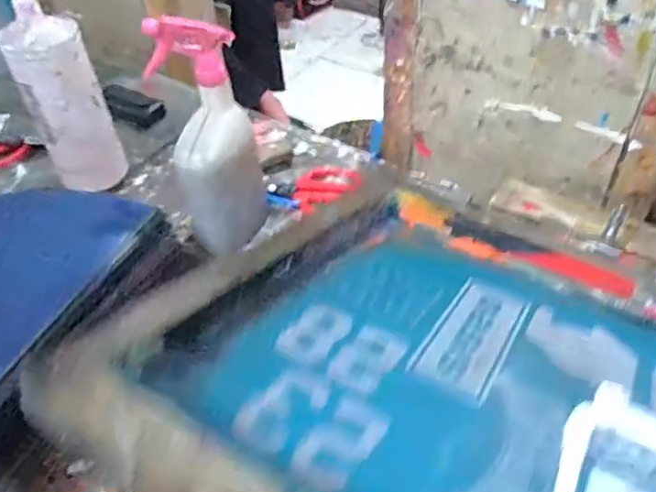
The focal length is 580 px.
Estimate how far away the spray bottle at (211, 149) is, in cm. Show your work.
Opposite edges: (179, 16), (232, 253)
Physical size ≈ 26.3 cm
Size in pixels = √((232 - 179)² + (253 - 16)²) = 243 px
Depth = focal length × physical size / size in pixels = 580 × 26.3 / 243 = 62.8 cm
